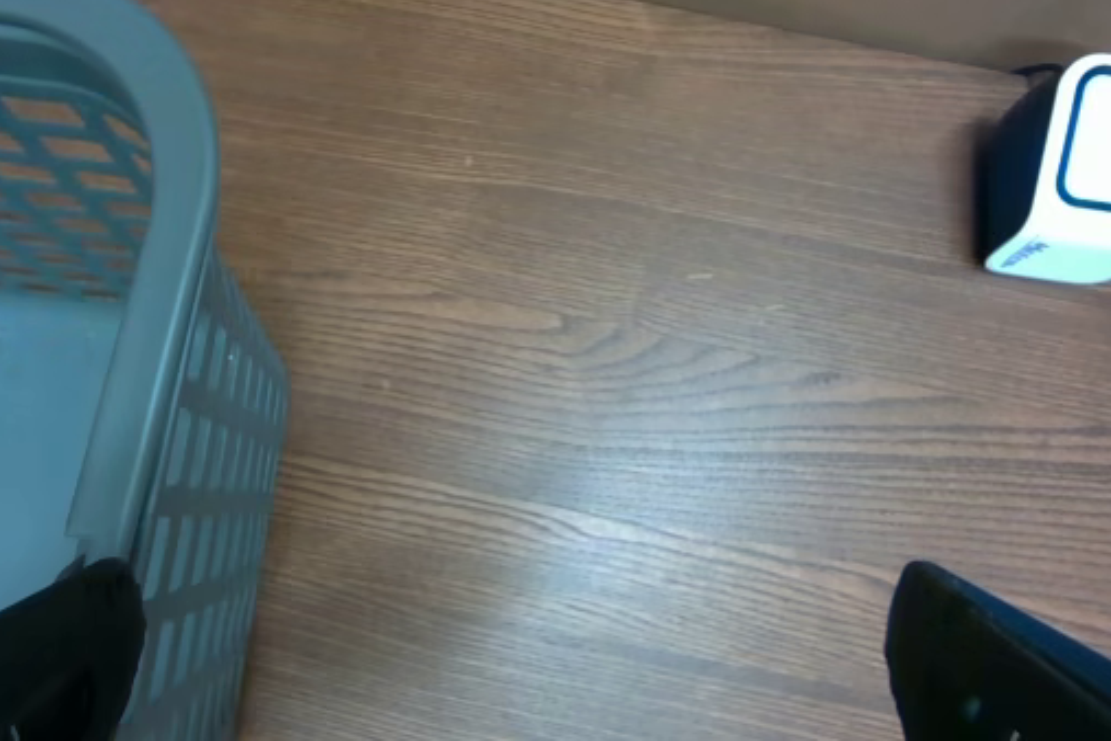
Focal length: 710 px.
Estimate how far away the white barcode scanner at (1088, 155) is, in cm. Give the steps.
Physical span ≈ 14.1 cm
Opposite edges: (1073, 281), (1101, 55)
Span in the image = √((1101 − 1073)² + (281 − 55)²) = 228 px
Depth = focal length × physical span / span in the image = 710 × 14.1 / 228 = 43.9 cm
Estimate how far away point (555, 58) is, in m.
0.52
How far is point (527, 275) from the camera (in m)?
0.48
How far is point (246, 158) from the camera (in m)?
0.50
